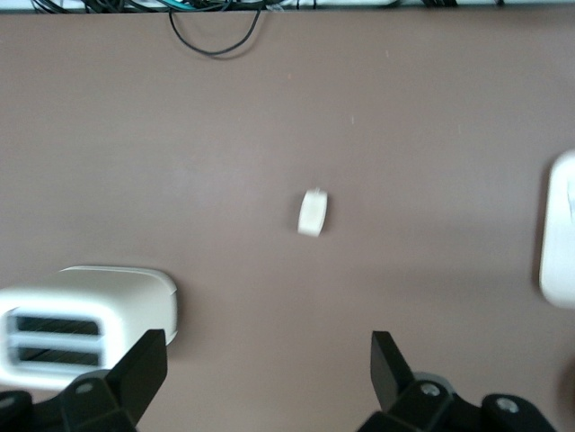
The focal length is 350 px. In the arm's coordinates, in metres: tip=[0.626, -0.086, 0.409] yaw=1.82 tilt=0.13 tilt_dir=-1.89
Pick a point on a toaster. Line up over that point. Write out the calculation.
Toaster: pixel (85, 324)
Spot straight below the gripper: (312, 254)
Gap right in the picture: about -0.297 m
Gap up in the picture: about -0.077 m
Picture right, in the arm's axes = (cos(yaw), sin(yaw)) = (cos(1.82), sin(1.82)) = (-0.247, 0.969)
Picture up, in the arm's axes = (-sin(yaw), cos(yaw)) = (-0.969, -0.247)
Move = gap right * picture right + gap up * picture up = -0.297 * (-0.247, 0.969) + (-0.077) * (-0.969, -0.247) = (0.148, -0.269) m
Goal = tip + move = (0.626, -0.086) + (0.148, -0.269) = (0.774, -0.355) m
Length of the move = sqrt(0.148^2 + (-0.269)^2) = 0.307 m
Already lined up (within 0.02 m)? 0.307 >= 0.02, so no
